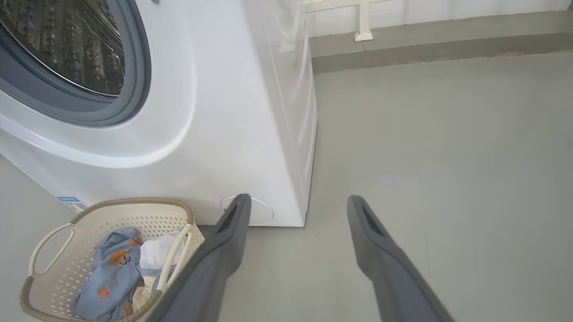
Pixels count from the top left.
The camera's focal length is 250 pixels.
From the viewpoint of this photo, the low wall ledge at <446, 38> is 0.867 metres away.
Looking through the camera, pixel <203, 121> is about 0.338 metres away.
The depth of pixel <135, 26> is 0.277 metres.
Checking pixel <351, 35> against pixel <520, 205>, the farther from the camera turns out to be pixel <351, 35>.
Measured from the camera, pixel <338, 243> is 0.480 metres away.
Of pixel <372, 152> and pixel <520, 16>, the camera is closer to pixel <372, 152>.
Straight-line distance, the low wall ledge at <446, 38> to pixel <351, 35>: 0.346 metres.
